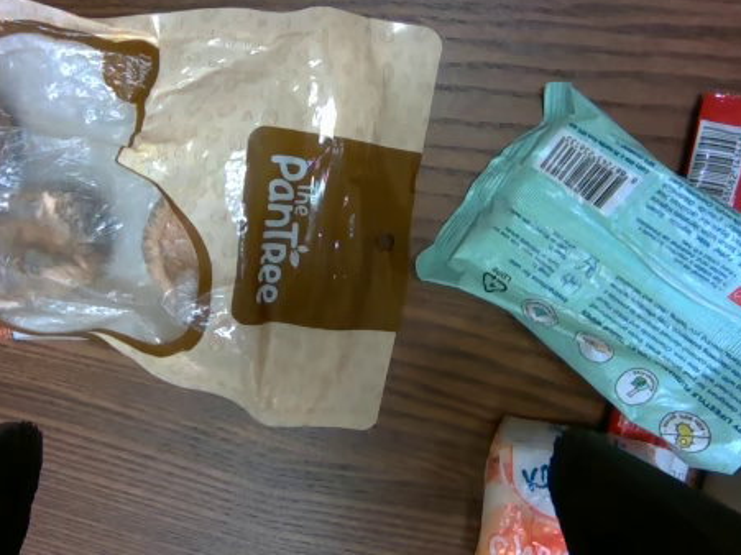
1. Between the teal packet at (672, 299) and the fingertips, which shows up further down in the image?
In the image, the fingertips appear further down.
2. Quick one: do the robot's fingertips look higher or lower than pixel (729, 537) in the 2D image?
The robot's fingertips are higher in the 2D image.
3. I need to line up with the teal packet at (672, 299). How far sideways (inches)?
It comes to 4.6 in to the right.
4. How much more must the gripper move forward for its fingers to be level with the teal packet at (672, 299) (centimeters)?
7.4 cm along the approach axis.
